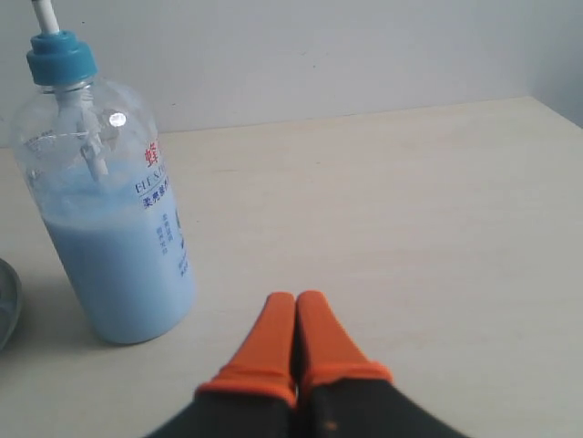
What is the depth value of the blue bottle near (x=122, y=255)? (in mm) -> 300
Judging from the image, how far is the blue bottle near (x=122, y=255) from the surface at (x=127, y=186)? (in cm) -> 4.9
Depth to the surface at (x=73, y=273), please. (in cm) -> 31.7
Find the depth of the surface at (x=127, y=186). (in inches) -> 11.2
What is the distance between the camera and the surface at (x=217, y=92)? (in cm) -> 65.2
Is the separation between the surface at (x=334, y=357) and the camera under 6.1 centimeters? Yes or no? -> no
